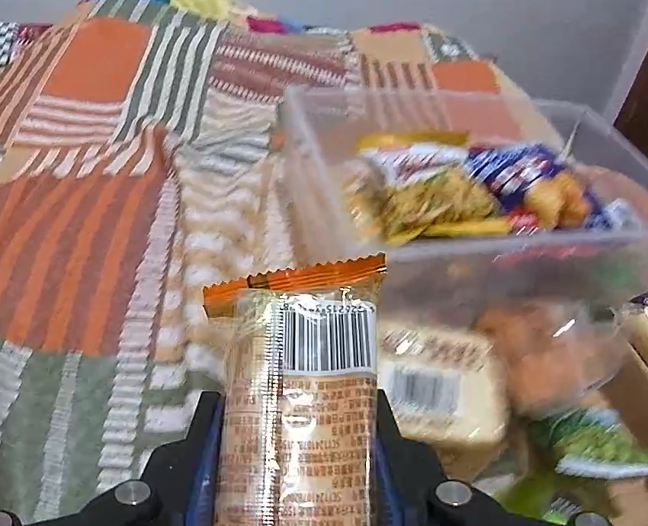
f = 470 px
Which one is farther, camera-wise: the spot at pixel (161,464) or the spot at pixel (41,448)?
the spot at pixel (41,448)
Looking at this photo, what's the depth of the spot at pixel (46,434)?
186 mm
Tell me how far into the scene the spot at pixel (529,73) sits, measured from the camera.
1801 mm
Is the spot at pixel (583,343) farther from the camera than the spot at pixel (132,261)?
no
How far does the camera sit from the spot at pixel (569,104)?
329 mm
